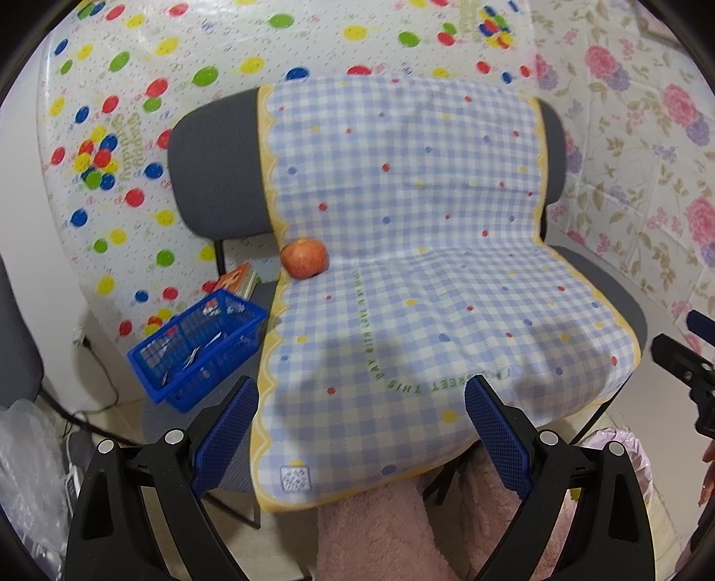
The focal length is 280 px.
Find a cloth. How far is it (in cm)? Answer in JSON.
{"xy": [402, 277], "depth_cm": 43.1}
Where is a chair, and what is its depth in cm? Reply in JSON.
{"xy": [215, 179], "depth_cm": 39.8}
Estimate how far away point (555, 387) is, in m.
0.258
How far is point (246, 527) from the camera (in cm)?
50.4
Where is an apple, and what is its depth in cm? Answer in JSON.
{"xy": [305, 258], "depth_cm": 44.5}
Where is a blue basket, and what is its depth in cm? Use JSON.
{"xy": [197, 349], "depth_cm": 33.3}
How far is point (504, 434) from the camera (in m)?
0.072
